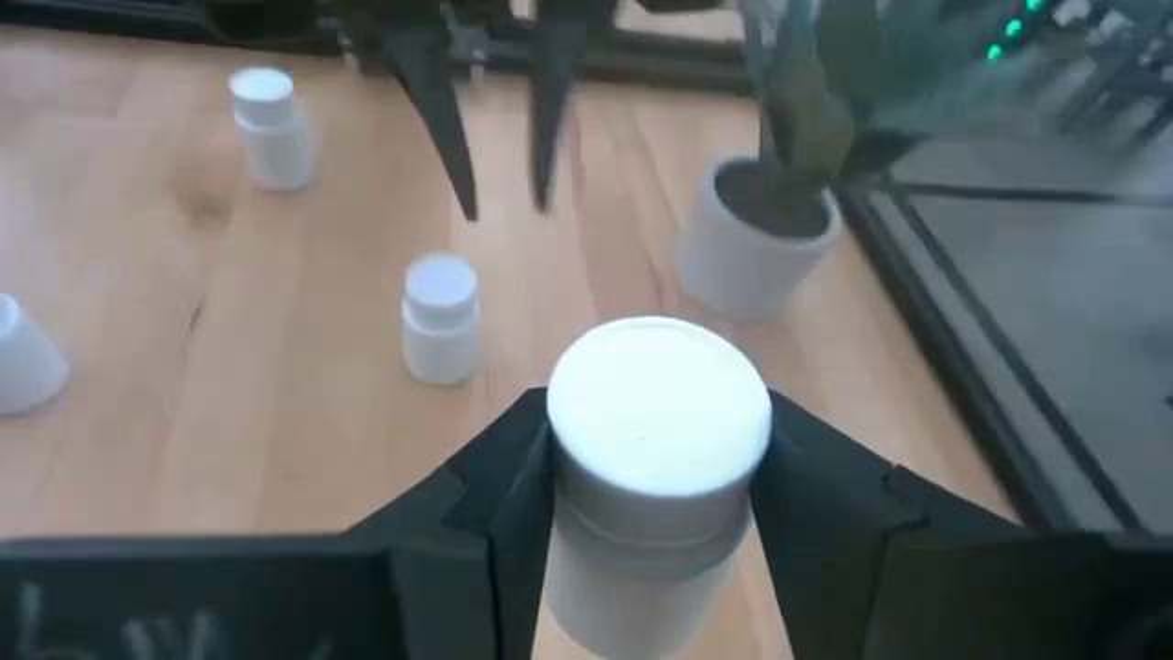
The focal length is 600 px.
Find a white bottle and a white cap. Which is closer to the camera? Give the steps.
White bottle: at (270, 120), depth ≈ 36.4 cm
White cap: at (657, 395), depth ≈ 9.6 cm
Comparison: 9.6 < 36.4
Closer to the camera: white cap
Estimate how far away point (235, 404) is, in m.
0.309
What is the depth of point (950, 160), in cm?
243.5
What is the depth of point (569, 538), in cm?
10.0
